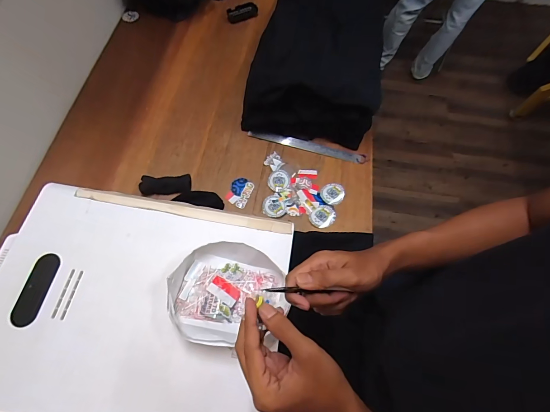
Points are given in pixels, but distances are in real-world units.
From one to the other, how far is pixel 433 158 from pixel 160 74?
1.59m

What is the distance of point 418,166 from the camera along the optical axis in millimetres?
1806

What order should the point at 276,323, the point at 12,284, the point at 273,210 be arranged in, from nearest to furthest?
the point at 276,323
the point at 12,284
the point at 273,210

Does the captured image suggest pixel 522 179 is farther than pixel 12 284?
Yes

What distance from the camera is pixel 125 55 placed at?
1001 millimetres

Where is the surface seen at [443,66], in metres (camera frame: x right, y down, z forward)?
(1.196, -0.994, 2.172)

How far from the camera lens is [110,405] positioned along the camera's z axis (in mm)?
460

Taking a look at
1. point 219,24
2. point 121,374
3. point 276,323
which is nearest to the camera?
point 276,323

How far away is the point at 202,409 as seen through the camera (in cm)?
46.9

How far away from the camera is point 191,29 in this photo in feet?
3.38

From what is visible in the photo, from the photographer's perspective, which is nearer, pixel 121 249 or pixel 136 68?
pixel 121 249

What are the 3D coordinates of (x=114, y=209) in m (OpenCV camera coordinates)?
(-0.308, 0.006, 0.585)

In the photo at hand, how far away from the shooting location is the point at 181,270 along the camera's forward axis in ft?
1.67

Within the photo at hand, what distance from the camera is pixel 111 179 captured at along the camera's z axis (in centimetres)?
80.1

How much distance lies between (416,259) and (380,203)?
52.93 inches

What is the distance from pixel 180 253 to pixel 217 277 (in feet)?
0.28

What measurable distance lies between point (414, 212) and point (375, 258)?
1455mm

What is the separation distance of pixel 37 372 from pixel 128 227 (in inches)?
10.10

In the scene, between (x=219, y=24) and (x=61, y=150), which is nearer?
(x=61, y=150)

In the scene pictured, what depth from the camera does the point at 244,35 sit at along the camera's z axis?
1.05 meters

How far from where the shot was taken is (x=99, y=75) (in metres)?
0.97

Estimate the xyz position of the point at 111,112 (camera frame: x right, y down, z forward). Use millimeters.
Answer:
(-482, -276, 904)

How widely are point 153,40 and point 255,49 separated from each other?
0.34 m
